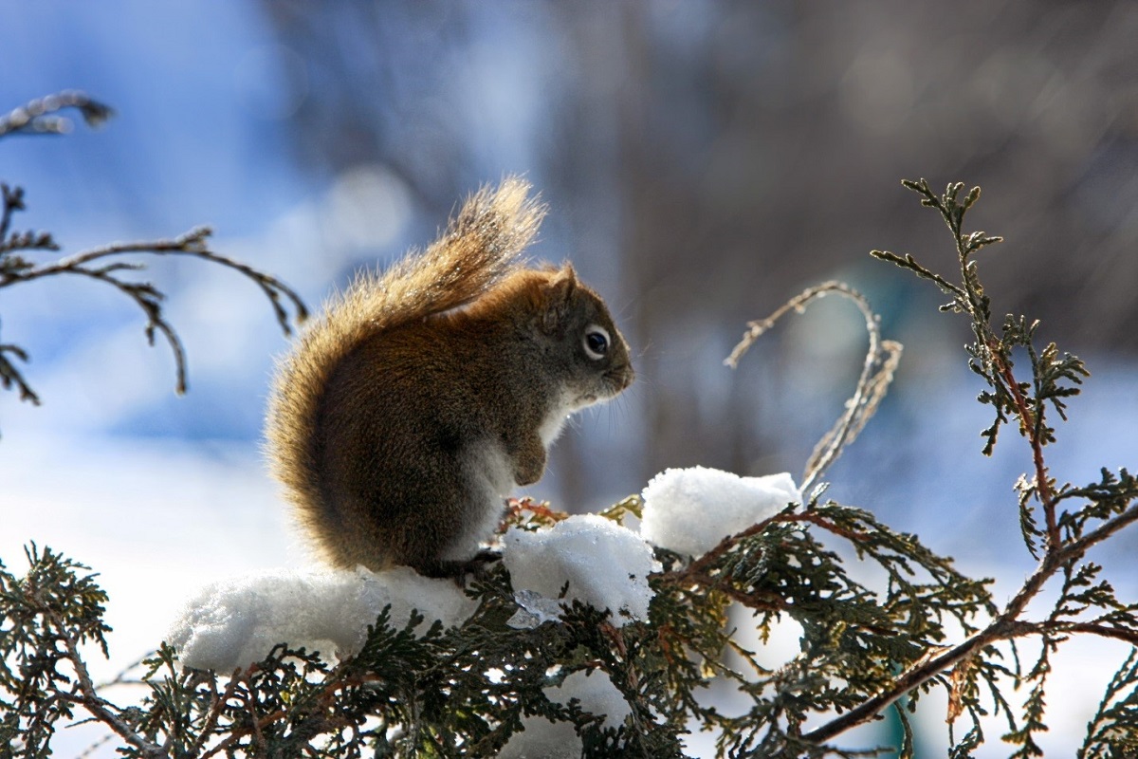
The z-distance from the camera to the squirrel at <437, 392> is 19.1 in.
